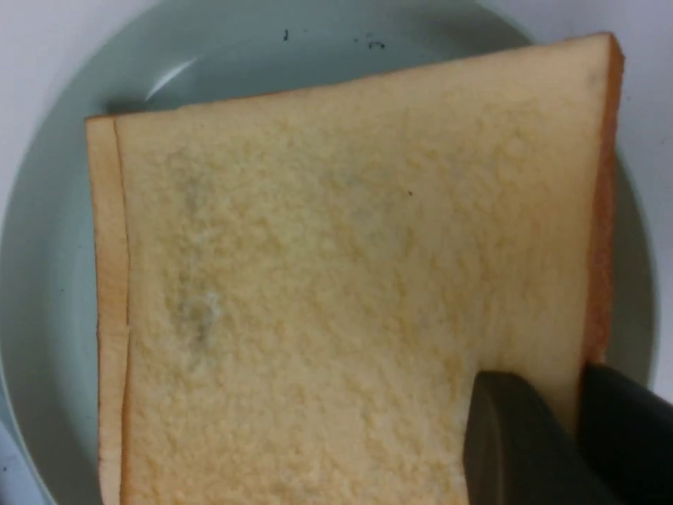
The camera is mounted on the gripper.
### please estimate depth for the pale mint-green plate near (x=49, y=280)
Reply in plain English.
The distance between the lens and the pale mint-green plate near (x=49, y=280) is 21.0 cm.

### distance the top toast slice near (x=336, y=280) and the pale mint-green plate near (x=49, y=280)
Reply in plain English.
The vector from the top toast slice near (x=336, y=280) to the pale mint-green plate near (x=49, y=280) has a length of 12.3 cm.

### Point (x=14, y=352) or the top toast slice near (x=336, y=280), which one's closer? Reply in plain English.
Between the top toast slice near (x=336, y=280) and point (x=14, y=352), the one that comes first in depth is the top toast slice near (x=336, y=280).

### Point (x=194, y=45) and point (x=151, y=334): distance? Reply in plain English.
From point (x=194, y=45) to point (x=151, y=334) it is 9.8 cm.

### What depth does the camera see point (x=484, y=367) at? Reply in plain English.
Point (x=484, y=367) has a depth from the camera of 11.9 cm.

### Can you see whether point (x=450, y=120) or point (x=151, y=334) is farther from the camera? Reply in plain English.
Of point (x=450, y=120) and point (x=151, y=334), the more remote from the camera is point (x=151, y=334).

### Please identify which of point (x=363, y=116) and point (x=194, y=45) is nearest the camera. Reply in plain English.
Between point (x=194, y=45) and point (x=363, y=116), the nearer to the camera turns out to be point (x=363, y=116).

